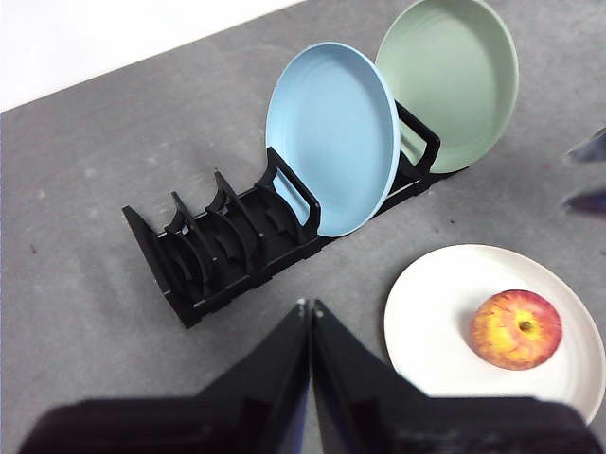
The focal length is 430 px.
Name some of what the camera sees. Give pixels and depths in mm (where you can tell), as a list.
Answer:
- pale green plate (454,79): 490 mm
- apple (516,328): 369 mm
- yellow plate (435,303): 449 mm
- light blue plate (332,137): 469 mm
- plate rack (218,255)

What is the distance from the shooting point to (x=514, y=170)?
1.817 feet

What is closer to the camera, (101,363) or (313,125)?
(101,363)

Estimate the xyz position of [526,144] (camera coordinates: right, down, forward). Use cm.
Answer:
(29.0, -11.2, 57.9)

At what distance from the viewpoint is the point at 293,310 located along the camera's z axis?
122 millimetres

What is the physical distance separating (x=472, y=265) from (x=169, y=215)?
14.25 inches

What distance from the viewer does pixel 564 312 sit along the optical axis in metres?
0.43

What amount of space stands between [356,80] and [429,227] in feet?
0.63

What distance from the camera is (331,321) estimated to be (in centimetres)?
11.4

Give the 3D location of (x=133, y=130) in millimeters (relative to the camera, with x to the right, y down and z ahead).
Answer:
(-255, -139, 621)

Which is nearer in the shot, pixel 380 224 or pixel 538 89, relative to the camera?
pixel 380 224

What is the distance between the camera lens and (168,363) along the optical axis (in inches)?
16.91

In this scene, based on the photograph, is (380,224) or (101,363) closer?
(101,363)

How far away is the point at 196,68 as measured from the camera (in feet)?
2.30

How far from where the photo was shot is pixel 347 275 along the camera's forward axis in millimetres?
479

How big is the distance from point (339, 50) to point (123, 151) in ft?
1.12

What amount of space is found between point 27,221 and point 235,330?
0.31 m

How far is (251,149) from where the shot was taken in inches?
23.33
